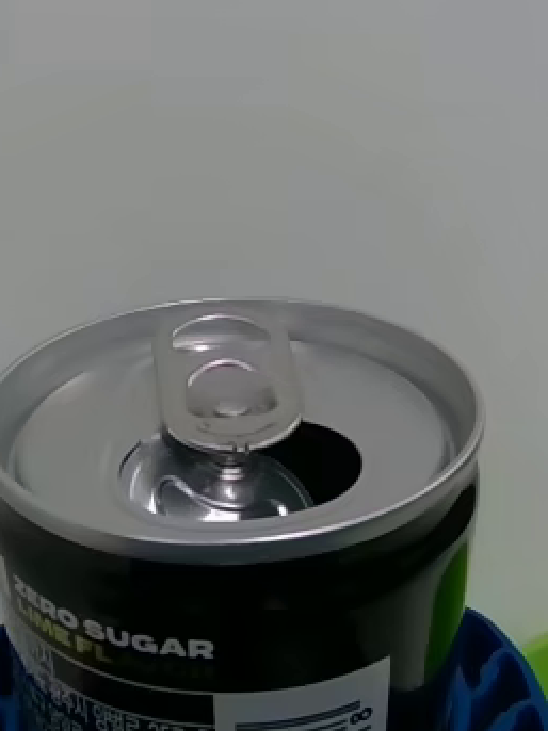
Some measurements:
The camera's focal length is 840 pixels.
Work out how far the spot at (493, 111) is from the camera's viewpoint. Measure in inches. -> roughly 10.8 in
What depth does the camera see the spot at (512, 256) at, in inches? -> roughly 11.6 in
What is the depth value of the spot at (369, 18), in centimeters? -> roughly 24.2 cm
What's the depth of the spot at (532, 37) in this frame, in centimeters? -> roughly 27.6 cm
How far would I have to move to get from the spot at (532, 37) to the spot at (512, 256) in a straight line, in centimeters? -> roughly 7.3 cm
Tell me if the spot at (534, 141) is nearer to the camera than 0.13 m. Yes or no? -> no
